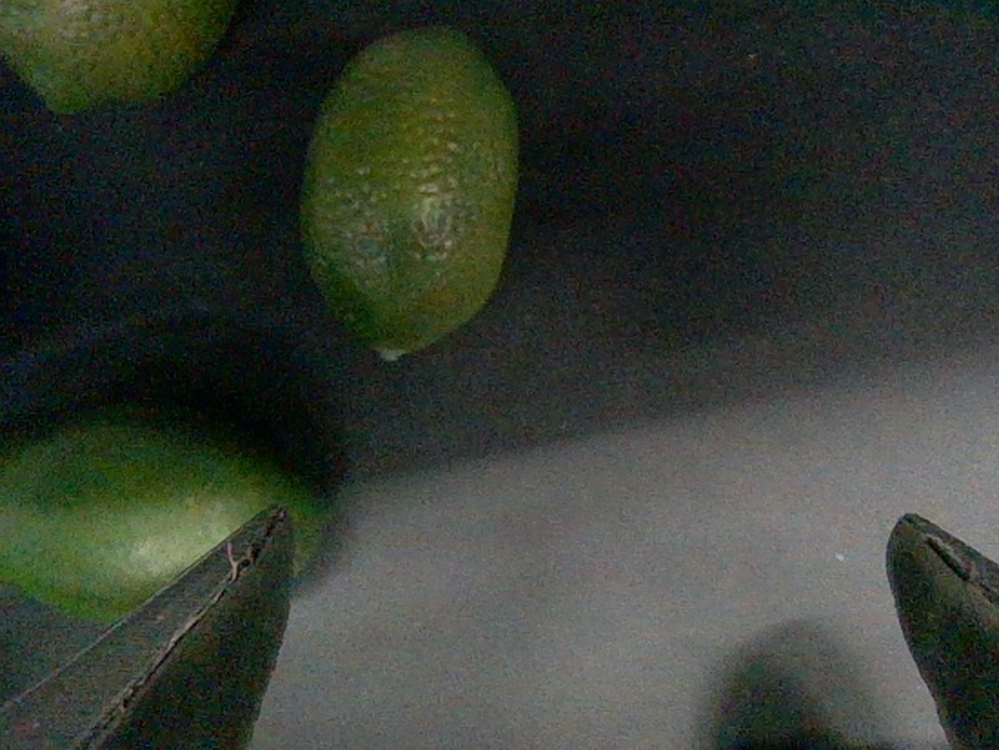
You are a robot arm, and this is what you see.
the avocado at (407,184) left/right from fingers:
3.5 centimeters to the left
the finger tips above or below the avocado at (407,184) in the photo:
below
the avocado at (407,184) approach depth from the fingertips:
8.2 centimeters
